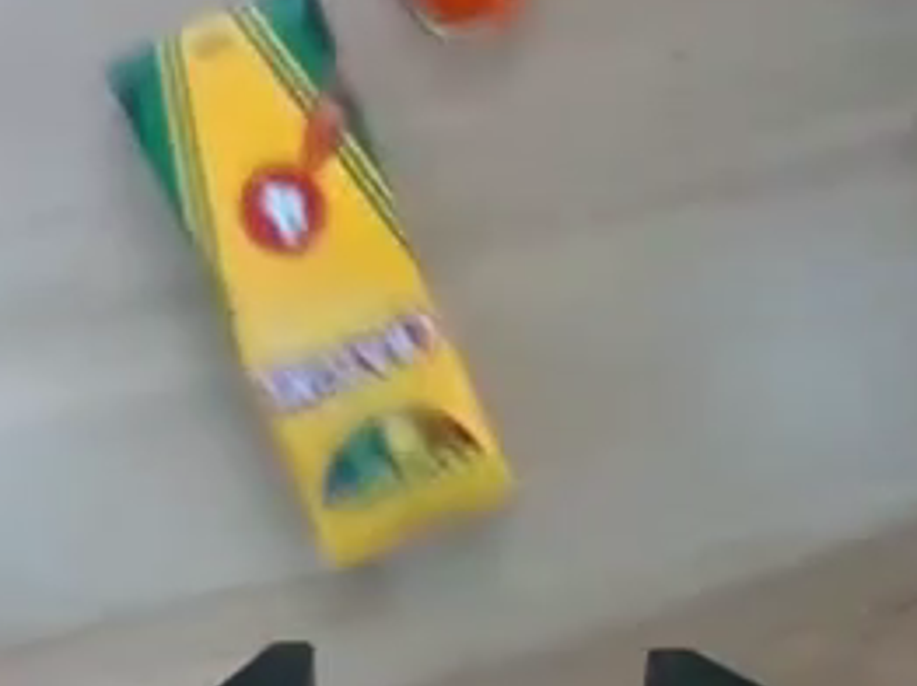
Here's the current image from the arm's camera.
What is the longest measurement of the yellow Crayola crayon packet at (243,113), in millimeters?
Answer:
96
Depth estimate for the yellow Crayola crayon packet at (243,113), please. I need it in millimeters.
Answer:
194
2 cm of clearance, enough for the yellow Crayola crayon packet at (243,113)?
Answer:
no
